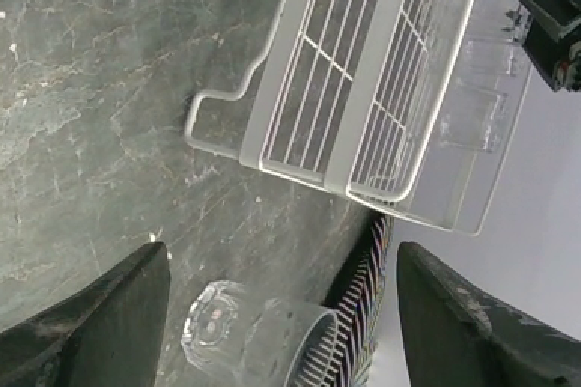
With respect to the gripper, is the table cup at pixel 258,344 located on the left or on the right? left
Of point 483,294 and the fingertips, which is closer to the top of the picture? the fingertips
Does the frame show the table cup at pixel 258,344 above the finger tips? no
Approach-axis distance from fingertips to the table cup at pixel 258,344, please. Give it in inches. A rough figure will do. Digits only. 3
